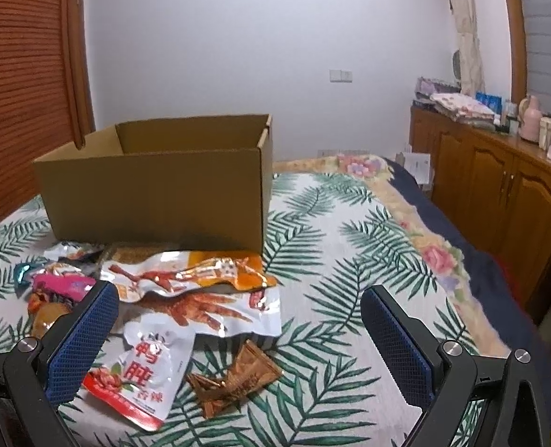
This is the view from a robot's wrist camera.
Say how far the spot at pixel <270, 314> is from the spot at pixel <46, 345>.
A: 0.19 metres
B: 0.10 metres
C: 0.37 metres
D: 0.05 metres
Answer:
A
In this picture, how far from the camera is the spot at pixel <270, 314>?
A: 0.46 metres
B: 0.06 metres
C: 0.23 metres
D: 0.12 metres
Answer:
C
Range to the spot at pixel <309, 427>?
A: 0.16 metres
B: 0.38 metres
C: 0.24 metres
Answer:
A
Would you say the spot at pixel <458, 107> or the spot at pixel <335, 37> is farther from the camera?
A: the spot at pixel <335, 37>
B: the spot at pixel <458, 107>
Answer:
A
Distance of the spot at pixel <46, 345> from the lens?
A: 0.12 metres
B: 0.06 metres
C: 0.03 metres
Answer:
B
